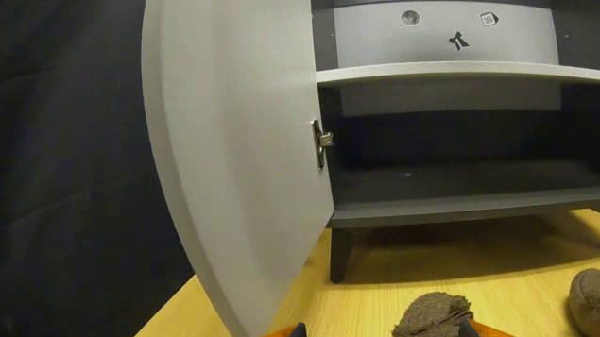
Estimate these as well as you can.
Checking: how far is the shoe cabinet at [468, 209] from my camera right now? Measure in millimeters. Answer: The z-distance from the camera to the shoe cabinet at [468, 209] is 315 mm.
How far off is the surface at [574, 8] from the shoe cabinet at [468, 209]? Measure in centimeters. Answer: The Euclidean distance from the shoe cabinet at [468, 209] to the surface at [574, 8] measures 53.1 cm.
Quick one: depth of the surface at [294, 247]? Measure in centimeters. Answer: The distance from the camera to the surface at [294, 247] is 26.6 cm.
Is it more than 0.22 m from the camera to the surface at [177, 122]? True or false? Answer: false
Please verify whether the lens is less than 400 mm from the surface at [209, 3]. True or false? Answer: true
